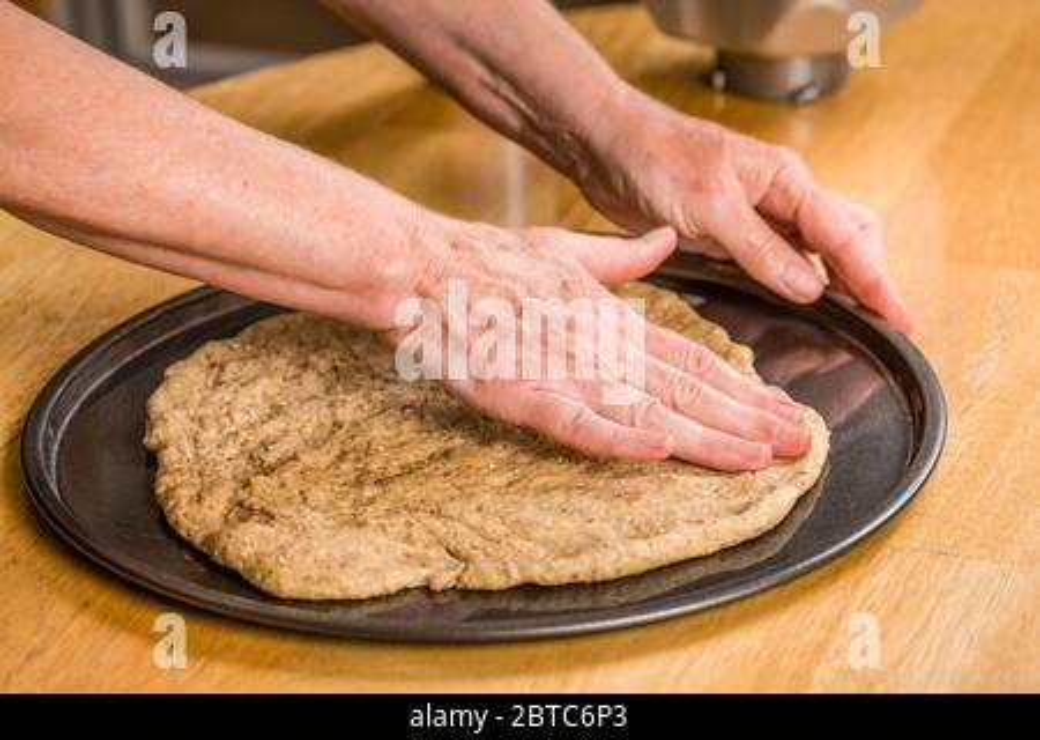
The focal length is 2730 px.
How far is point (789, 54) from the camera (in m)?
1.452
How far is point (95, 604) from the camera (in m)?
0.997
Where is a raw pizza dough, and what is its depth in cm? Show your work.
Pixel: (424, 475)
Opposite edges: (146, 442), (789, 507)
Span in pixels = √((789 − 146)² + (507 − 442)²) = 646 px
Real span ≈ 24.5 cm
Depth = focal length × real span ÷ span in pixels = 2730 × 24.5 ÷ 646 = 103.5 cm
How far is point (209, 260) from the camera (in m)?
1.054
